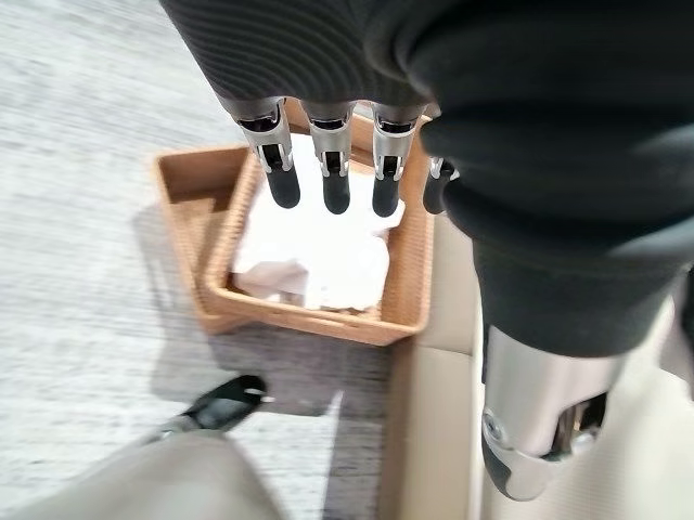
Which is nearer to us in this shot, pixel (385, 119) or pixel (492, 346)?
A: pixel (492, 346)
B: pixel (385, 119)
=> A
Answer this for the image: pixel (91, 285) closer to the camera than pixel (425, 101)?
A: No
B: Yes
=> A
Let me know the depth of pixel (82, 453).
A: 18.3 in
B: 26.3 in
=> A
Tell me which of pixel (622, 262) and pixel (99, 281) is more distant from the lens.
A: pixel (622, 262)
B: pixel (99, 281)
=> B
What's the spatial distance between pixel (91, 285) and pixel (385, 119)?
A: 23.3 in
B: 57.0 in
C: 89.2 in
D: 36.4 in
=> A
